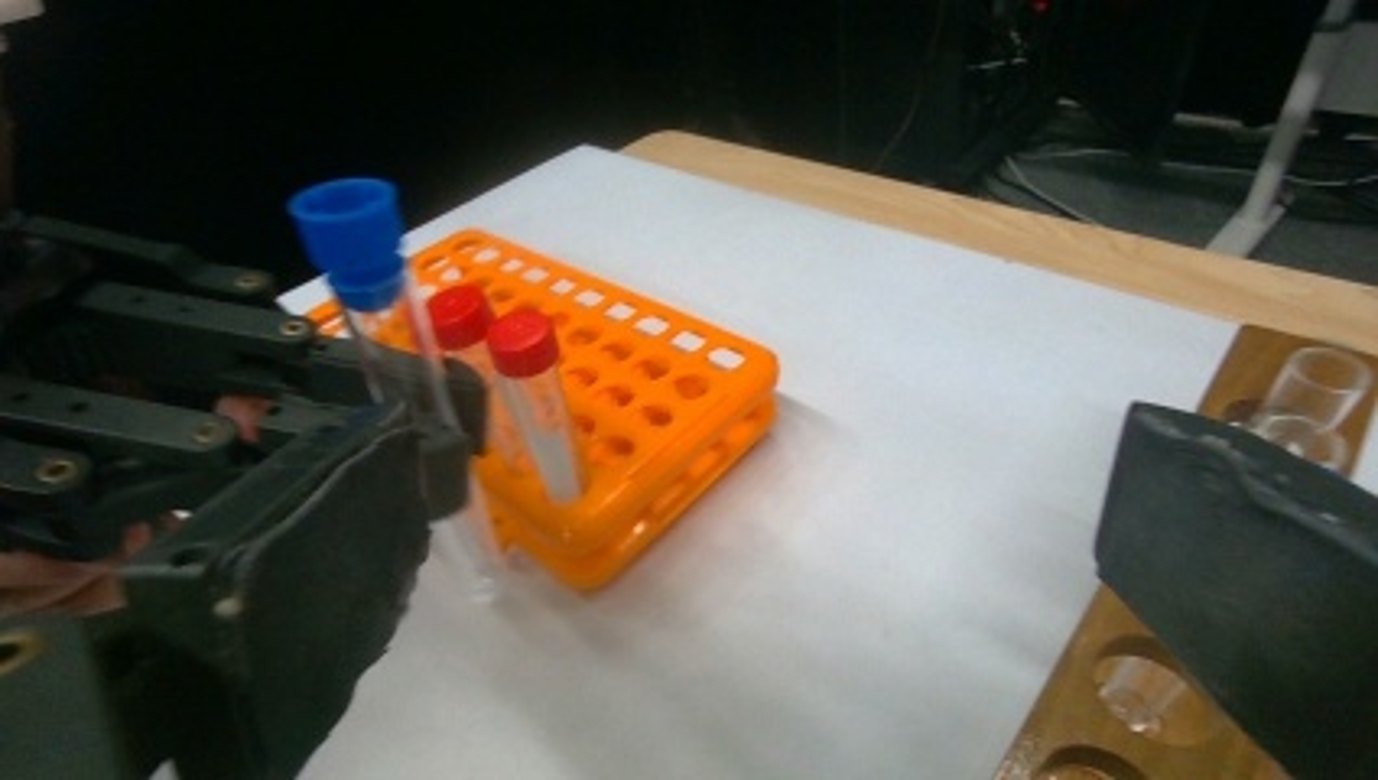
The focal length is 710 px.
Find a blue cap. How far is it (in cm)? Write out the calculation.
Pixel: (342, 209)
Endpoints: (346, 180), (346, 307)
Size in pixels = 307 - 180 = 127 px
Real size ≈ 2.3 cm
Depth = focal length * real size / size in pixels = 710 * 2.3 / 127 = 12.9 cm
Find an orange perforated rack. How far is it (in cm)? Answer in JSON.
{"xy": [667, 378], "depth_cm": 29.7}
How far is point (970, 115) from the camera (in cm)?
161.5
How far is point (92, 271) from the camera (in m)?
0.161
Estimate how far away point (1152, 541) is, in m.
0.078
